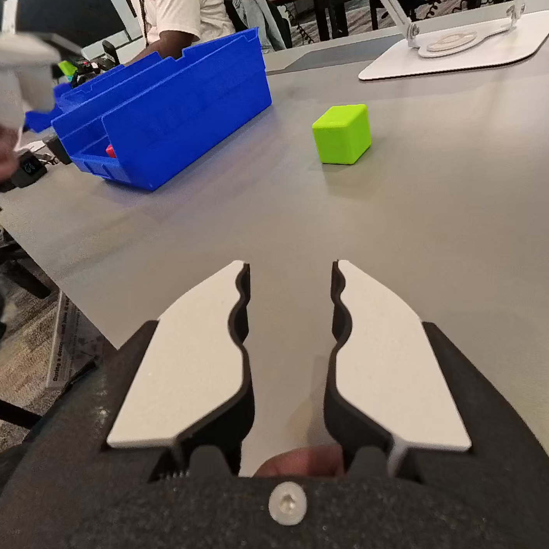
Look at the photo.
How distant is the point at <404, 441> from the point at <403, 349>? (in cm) The distance is about 2.7 cm.
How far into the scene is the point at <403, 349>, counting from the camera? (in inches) Roughly 3.2 in.
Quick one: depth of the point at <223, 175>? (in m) Roughly 0.409 m from the viewpoint.
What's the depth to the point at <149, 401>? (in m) Roughly 0.070 m.
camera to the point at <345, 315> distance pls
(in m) 0.095 m from the camera.
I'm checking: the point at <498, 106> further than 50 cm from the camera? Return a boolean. false
